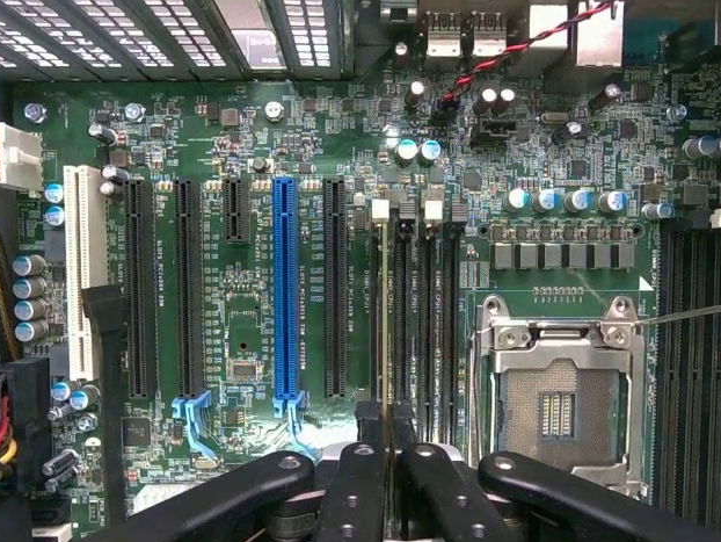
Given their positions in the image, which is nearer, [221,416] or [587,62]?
[587,62]

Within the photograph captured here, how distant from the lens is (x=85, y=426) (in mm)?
194

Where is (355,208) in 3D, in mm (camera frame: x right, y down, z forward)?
(-2, -27, 194)

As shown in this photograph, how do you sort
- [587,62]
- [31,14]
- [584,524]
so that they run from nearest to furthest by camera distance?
1. [584,524]
2. [31,14]
3. [587,62]

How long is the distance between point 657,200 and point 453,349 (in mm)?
108

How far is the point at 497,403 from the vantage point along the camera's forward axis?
0.641ft

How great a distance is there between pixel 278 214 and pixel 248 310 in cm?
4.4

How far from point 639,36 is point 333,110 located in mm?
128

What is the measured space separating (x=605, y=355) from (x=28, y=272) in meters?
0.243

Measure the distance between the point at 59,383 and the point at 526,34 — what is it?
23.1 centimetres

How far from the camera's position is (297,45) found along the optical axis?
0.162 m

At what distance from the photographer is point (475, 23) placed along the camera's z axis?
175 millimetres

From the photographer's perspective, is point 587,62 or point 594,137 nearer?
point 587,62

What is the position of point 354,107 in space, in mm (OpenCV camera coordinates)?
(-3, -69, 192)

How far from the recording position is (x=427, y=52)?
17.9cm

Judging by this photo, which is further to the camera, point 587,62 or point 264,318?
point 264,318

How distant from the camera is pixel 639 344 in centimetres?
19.5

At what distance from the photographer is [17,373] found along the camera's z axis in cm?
17.6

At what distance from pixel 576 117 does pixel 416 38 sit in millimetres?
76

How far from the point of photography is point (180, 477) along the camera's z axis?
0.648 feet

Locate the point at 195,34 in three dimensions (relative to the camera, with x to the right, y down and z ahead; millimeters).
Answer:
(-55, -79, 151)

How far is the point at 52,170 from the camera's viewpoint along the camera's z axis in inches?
7.52

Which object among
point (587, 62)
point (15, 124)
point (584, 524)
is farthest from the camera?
point (15, 124)
